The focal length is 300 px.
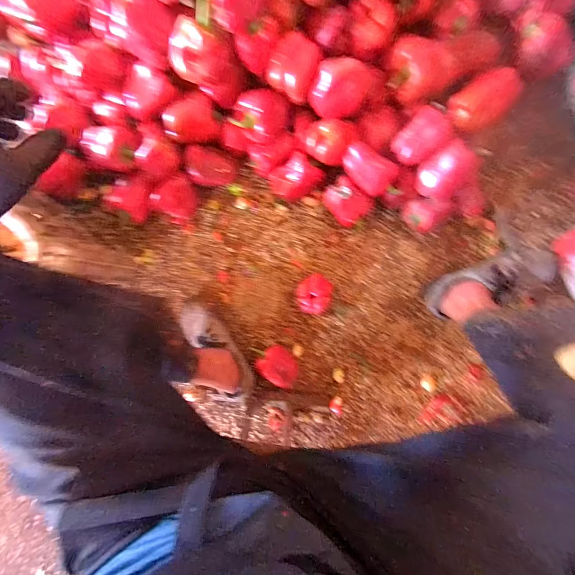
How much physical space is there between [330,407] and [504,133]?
715 millimetres

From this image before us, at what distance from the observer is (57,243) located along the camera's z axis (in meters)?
0.53

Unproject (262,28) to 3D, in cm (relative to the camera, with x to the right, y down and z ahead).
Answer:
(-4.6, -48.5, 56.4)

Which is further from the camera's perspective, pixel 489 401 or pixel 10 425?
pixel 489 401

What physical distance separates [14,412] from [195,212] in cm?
52.9

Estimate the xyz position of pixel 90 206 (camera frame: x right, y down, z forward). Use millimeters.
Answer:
(-495, -202, 757)

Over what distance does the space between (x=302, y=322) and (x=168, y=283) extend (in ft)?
1.16

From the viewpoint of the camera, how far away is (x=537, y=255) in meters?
0.60

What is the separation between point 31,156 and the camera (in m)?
0.30

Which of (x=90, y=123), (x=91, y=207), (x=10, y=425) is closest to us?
(x=10, y=425)

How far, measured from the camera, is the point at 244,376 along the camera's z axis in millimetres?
641

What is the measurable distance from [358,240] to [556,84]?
465mm

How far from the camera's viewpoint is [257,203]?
0.75 m

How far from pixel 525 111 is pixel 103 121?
91.7 cm

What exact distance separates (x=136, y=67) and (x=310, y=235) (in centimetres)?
50.1

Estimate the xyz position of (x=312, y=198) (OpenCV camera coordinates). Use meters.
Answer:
(0.060, -0.217, 0.738)

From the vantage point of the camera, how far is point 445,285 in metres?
0.64

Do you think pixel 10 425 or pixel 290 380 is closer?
pixel 10 425

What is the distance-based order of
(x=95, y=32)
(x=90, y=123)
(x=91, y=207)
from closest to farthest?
(x=95, y=32) → (x=90, y=123) → (x=91, y=207)

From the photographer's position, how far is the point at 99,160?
2.135ft

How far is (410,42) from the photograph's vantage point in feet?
1.91

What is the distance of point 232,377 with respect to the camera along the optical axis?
2.024ft

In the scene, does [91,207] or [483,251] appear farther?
[91,207]
